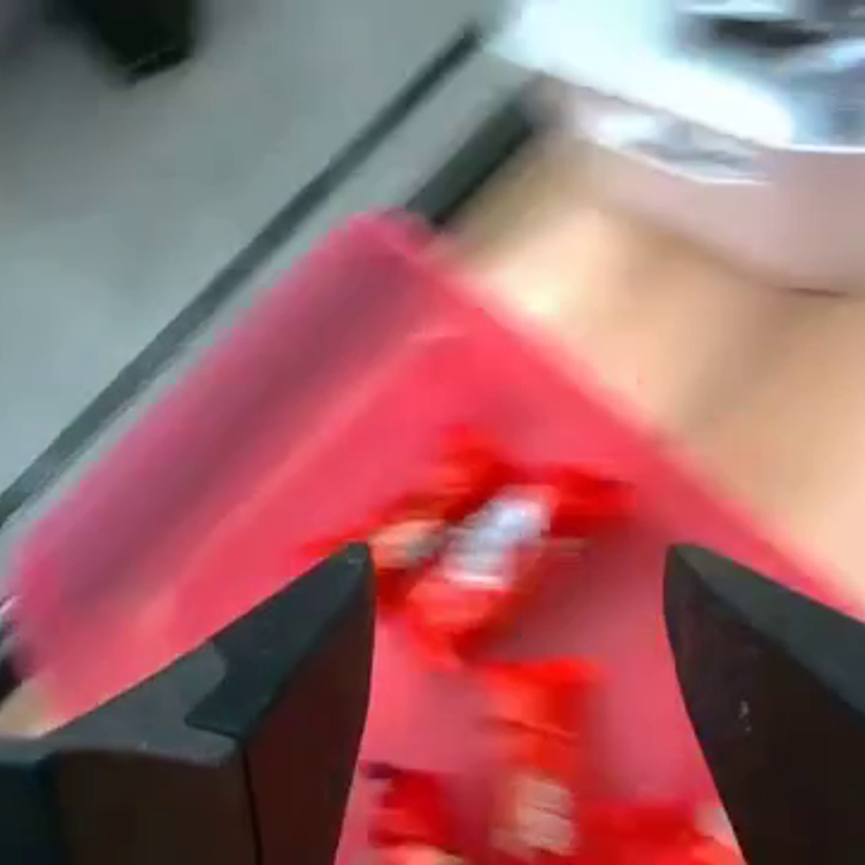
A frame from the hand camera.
Say whether the red-wrapped candy seen at (x=549, y=512) is left of the gripper. (yes/no)
=> no
How far forward along the gripper's pointing direction does the red-wrapped candy seen at (x=549, y=512) sit relative to the gripper's fingertips in cm? Digits only.
=> 12.7
